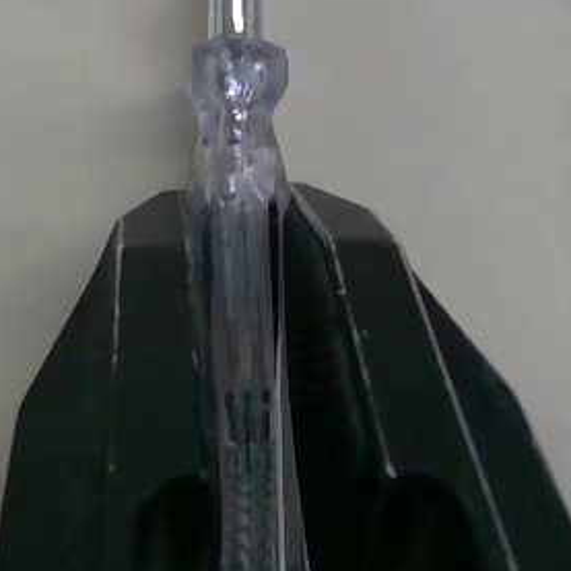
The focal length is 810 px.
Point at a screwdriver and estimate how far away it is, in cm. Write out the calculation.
Pixel: (240, 190)
Edge pixels: (189, 181), (284, 178)
Size in the image = √((284 − 189)² + (181 − 178)²) = 95 px
True size ≈ 1.1 cm
Distance = focal length × true size ÷ size in the image = 810 × 1.1 ÷ 95 = 9.4 cm
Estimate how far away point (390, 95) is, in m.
0.107
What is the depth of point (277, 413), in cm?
8.9
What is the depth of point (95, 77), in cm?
10.6
